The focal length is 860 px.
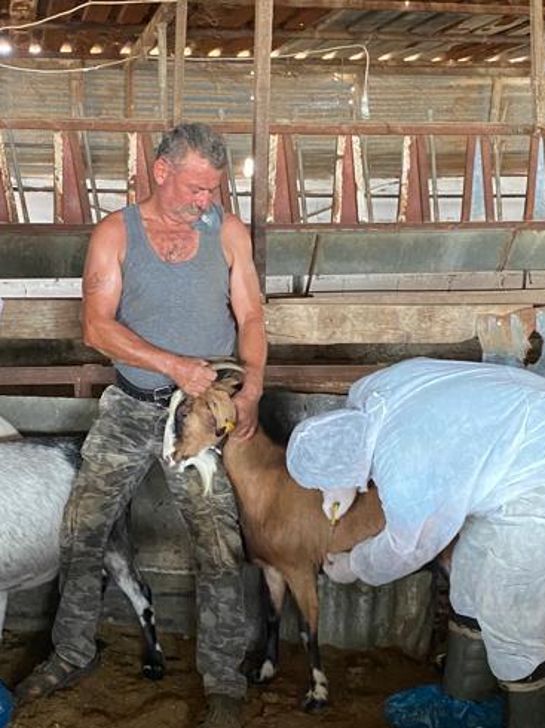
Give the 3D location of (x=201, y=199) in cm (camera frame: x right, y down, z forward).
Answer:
(-30, -68, 358)

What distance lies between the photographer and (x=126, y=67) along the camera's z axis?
1168cm

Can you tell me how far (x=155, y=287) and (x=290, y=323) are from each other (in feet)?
3.38

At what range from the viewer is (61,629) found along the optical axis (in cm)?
388

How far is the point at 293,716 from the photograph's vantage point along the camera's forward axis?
3.80m

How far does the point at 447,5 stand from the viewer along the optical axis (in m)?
10.1

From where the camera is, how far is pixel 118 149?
13.5 m

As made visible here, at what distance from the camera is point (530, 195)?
28.8 feet

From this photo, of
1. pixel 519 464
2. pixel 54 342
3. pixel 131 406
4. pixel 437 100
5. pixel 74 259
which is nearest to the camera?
pixel 519 464

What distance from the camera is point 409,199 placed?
888 cm

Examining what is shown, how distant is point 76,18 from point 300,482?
29.2 ft

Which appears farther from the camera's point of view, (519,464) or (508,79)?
(508,79)

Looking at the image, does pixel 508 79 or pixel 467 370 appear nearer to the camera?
pixel 467 370

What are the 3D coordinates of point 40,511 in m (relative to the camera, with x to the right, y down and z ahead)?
(-1.13, 0.72, 4.10)

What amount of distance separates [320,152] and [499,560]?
36.1 feet

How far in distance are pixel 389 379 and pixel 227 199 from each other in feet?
12.3

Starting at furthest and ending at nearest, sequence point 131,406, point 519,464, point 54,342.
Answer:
1. point 54,342
2. point 131,406
3. point 519,464

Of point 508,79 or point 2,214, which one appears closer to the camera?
point 2,214

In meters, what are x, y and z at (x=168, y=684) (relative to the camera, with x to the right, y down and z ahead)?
(-0.49, 1.52, 4.01)

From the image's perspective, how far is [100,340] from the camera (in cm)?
367

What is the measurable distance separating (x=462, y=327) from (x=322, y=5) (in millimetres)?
6541

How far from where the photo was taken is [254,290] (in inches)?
152

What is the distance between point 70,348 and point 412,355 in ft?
6.43
